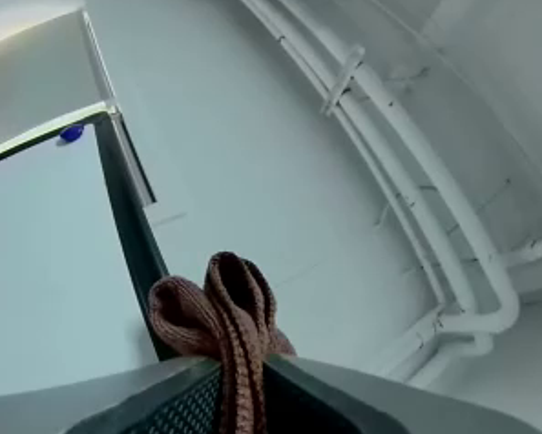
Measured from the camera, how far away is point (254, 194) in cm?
138.1

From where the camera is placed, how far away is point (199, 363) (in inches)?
3.63

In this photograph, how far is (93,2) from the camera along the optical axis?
1.76 m

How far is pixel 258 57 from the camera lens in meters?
1.78

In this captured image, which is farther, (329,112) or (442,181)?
(329,112)

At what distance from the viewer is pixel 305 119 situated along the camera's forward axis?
164.0 centimetres

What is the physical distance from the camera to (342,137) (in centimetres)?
164.0

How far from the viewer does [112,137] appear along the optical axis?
10.24 inches

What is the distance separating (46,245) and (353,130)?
1.49m

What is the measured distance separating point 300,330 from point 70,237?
1.14 m

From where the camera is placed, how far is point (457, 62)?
148.3 centimetres

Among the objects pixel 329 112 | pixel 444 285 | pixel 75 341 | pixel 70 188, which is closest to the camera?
pixel 75 341

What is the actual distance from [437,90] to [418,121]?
25.4cm

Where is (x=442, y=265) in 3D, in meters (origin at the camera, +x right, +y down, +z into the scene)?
(0.819, 0.227, 1.213)

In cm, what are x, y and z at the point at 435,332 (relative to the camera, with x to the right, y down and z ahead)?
(83.4, 57.6, 124.2)

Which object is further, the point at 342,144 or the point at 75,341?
the point at 342,144

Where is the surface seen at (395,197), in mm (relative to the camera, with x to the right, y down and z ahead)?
(644, -99, 1386)

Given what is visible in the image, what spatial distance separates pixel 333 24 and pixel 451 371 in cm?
255.4

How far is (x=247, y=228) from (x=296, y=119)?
77.1cm

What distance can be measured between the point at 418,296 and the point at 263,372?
153.6cm

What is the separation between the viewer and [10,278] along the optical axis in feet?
0.51

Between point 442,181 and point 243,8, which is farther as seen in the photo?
point 243,8

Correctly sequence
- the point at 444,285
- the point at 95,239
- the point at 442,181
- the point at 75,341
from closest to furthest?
1. the point at 75,341
2. the point at 95,239
3. the point at 442,181
4. the point at 444,285
